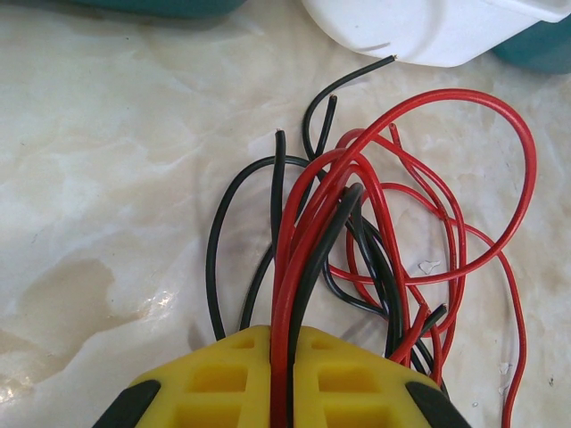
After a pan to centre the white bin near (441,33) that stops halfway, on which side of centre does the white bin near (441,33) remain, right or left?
right

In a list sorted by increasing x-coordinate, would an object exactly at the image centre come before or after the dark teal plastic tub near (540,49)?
before

